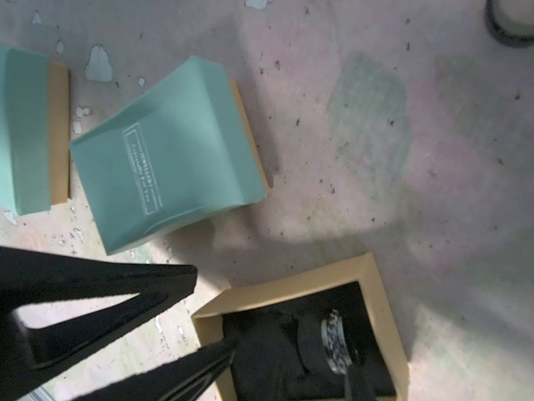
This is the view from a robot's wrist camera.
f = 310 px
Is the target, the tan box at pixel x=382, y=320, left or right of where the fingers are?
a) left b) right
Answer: b
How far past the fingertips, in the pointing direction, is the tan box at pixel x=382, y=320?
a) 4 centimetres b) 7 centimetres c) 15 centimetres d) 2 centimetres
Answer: d
